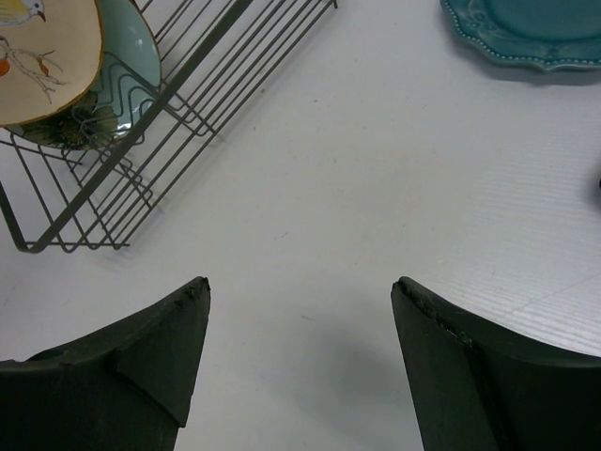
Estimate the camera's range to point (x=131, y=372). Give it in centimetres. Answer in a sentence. Point (x=131, y=372) sits 8.2 centimeters from the camera.
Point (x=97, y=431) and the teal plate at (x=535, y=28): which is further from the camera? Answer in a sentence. Of point (x=97, y=431) and the teal plate at (x=535, y=28), the one sitting further away is the teal plate at (x=535, y=28).
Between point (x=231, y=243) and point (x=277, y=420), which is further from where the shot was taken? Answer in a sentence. Checking point (x=277, y=420) against point (x=231, y=243), the farther from the camera turns out to be point (x=231, y=243).
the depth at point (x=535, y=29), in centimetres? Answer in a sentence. The camera sees point (x=535, y=29) at a depth of 29.4 centimeters.
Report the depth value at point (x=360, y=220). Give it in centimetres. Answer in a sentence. Point (x=360, y=220) is at a depth of 32.2 centimeters.
